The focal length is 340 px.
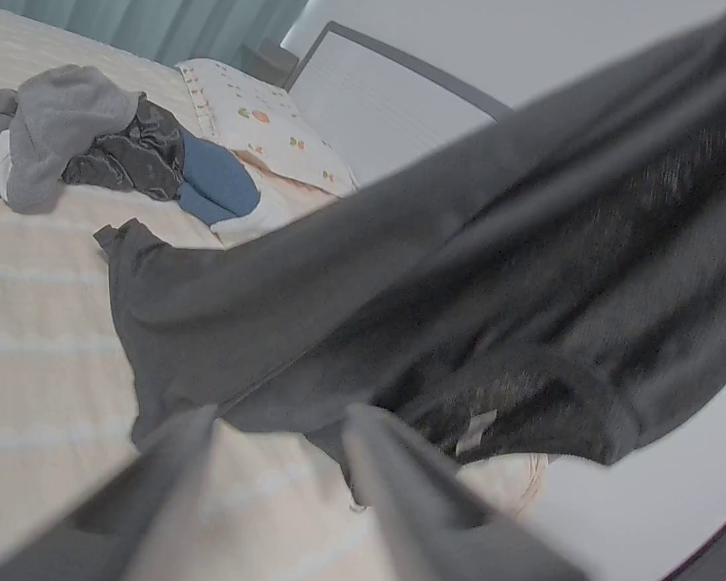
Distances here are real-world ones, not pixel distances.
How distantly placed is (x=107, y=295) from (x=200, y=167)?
0.808 ft

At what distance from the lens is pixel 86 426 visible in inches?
7.59

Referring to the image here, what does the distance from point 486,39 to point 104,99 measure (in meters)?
0.896

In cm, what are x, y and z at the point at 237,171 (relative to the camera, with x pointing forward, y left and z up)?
(44.5, 17.6, 16.9)

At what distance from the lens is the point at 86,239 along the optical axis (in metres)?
0.287

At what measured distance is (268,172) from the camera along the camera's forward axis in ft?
2.410

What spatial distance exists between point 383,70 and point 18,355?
1.098 metres

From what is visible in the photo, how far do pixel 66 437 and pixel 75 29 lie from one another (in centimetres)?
151.7

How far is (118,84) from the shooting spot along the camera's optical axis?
0.570m

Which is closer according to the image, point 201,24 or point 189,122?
point 189,122

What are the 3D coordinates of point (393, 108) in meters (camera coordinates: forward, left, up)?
(0.900, -0.105, 0.506)

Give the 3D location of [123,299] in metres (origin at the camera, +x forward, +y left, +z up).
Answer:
(0.257, 0.209, -0.014)

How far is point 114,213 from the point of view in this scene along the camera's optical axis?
1.115 feet

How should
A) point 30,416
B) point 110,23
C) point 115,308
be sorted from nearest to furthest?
point 30,416
point 115,308
point 110,23

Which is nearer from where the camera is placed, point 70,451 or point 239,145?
point 70,451

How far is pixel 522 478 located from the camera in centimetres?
55.7

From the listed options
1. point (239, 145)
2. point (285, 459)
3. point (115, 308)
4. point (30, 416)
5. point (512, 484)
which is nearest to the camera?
point (30, 416)

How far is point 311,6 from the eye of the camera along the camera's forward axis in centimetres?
121.4

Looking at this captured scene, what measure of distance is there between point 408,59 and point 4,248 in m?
1.047

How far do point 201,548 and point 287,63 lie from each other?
1541mm

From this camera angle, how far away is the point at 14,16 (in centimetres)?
44.3

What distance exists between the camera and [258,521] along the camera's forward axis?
24.2 centimetres

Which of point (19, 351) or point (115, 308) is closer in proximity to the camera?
point (19, 351)
